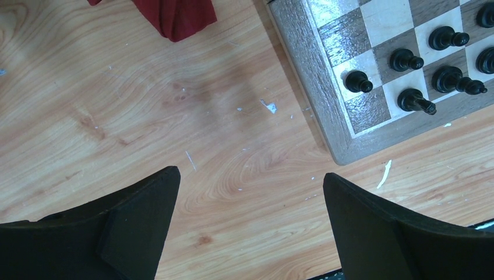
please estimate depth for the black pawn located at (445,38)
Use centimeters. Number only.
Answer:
16.9
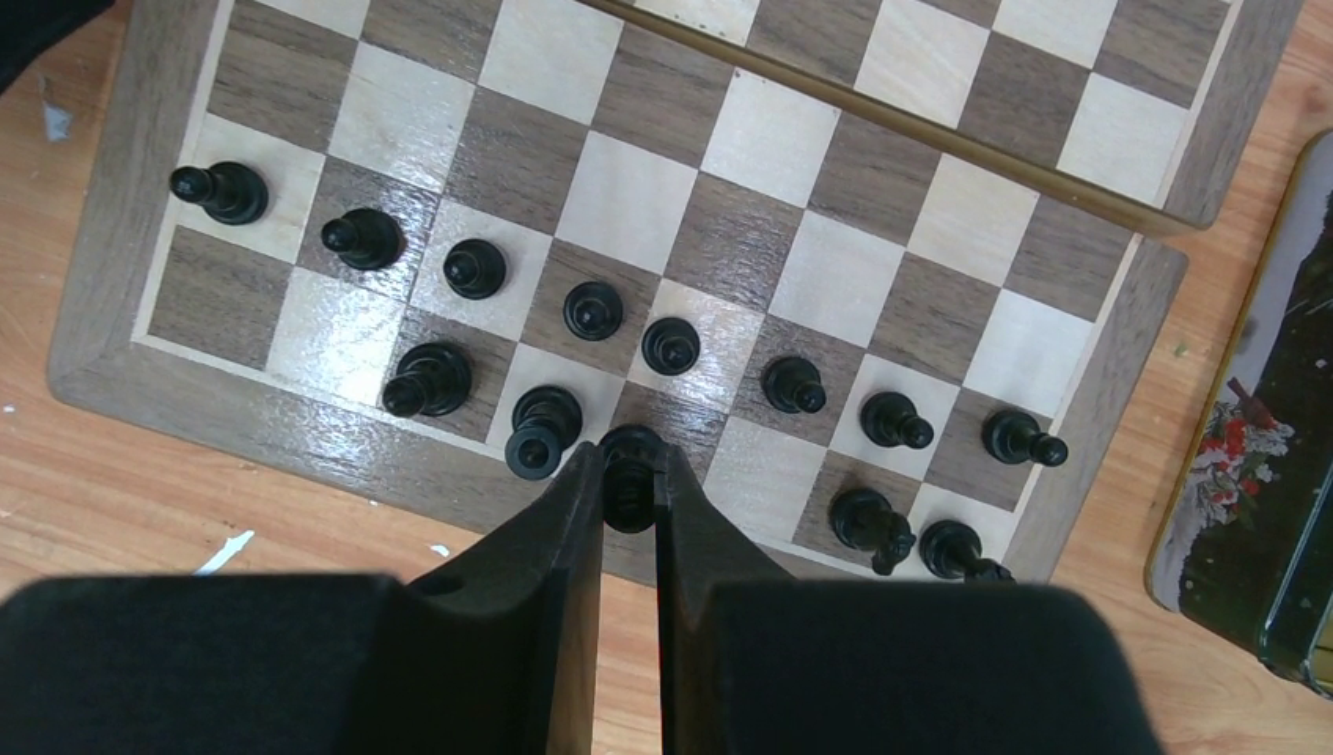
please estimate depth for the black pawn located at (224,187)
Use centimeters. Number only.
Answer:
16.1
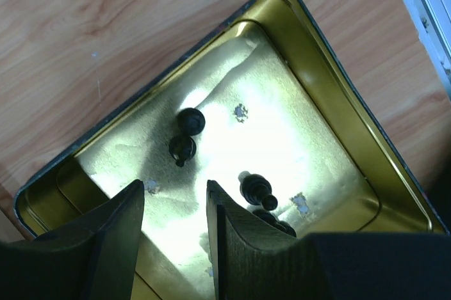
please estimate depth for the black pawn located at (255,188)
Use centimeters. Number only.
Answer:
17.9
